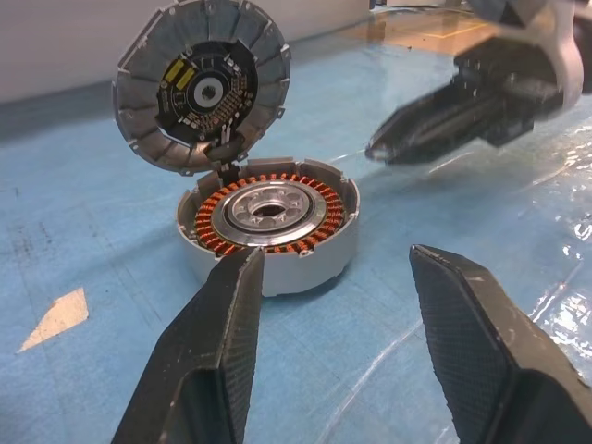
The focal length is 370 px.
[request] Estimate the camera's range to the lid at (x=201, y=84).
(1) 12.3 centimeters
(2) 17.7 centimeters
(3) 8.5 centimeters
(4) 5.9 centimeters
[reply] 2
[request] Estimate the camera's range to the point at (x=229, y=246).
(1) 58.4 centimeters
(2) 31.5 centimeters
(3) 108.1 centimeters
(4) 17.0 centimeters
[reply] 4
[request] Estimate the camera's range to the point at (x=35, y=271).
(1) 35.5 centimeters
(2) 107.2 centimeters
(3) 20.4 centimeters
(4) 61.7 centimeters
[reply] 3
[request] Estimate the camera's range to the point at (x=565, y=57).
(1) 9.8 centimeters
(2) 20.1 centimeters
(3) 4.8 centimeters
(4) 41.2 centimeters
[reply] 2
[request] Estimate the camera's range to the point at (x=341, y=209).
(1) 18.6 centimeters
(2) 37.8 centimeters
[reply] 1
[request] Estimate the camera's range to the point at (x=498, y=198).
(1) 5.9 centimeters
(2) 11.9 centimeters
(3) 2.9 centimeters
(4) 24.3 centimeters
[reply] 4
